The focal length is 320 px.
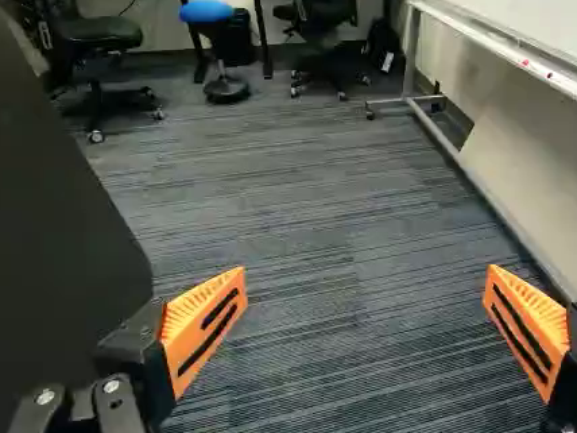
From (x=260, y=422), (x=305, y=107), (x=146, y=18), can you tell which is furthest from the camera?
(x=146, y=18)

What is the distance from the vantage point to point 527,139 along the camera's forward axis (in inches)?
42.89

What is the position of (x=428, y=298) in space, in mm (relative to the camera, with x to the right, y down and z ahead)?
(485, 289, 1064)

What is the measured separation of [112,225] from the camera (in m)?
1.086

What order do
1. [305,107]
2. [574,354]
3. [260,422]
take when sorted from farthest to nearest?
[305,107], [260,422], [574,354]

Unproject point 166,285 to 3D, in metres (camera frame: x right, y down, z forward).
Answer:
(-0.424, 0.243, 1.282)

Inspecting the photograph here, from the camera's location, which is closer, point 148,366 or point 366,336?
point 148,366

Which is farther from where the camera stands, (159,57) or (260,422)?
(159,57)

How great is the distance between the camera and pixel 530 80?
1.045m

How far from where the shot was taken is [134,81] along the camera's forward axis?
112.95 inches

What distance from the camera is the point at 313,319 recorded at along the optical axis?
3.567 feet

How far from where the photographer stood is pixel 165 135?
84.23 inches

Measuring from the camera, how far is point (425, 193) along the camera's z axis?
145.0 cm

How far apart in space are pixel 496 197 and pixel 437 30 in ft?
4.437

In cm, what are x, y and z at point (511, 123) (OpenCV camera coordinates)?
(93.0, -39.3, 117.7)

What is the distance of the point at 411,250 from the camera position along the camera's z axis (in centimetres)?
122.5

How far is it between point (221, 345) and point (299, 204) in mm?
680

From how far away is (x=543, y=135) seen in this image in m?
1.006

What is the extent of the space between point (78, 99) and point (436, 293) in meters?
2.769

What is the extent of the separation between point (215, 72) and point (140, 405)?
10.271 feet

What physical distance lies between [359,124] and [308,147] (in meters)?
0.415

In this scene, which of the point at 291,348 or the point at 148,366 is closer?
the point at 148,366

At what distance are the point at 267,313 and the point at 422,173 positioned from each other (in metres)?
1.031
